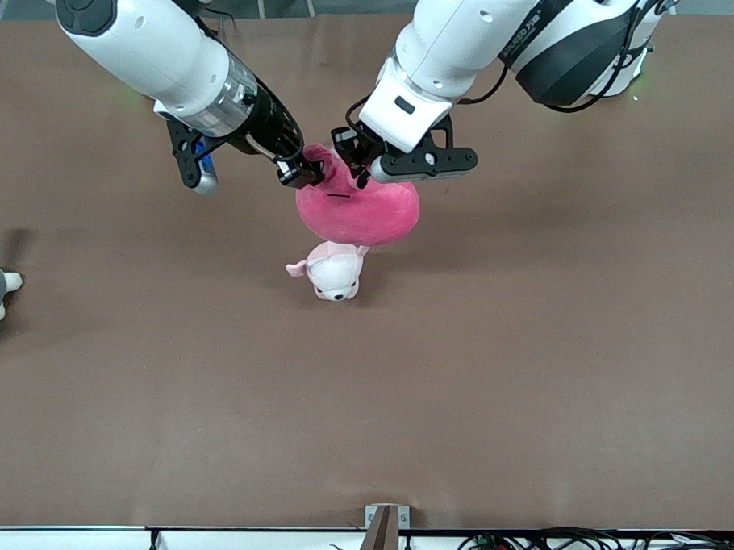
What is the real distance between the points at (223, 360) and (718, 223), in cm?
109.2
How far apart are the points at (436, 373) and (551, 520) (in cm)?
32.6
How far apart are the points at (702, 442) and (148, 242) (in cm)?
118.7
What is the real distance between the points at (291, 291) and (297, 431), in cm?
28.3
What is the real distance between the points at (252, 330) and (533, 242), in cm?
62.4
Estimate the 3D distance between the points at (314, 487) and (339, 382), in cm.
19.5
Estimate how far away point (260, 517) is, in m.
0.969
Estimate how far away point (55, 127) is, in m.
1.270
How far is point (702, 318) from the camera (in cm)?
108.4
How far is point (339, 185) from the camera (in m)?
0.749
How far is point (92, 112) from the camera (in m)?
1.284
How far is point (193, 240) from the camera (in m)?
1.170
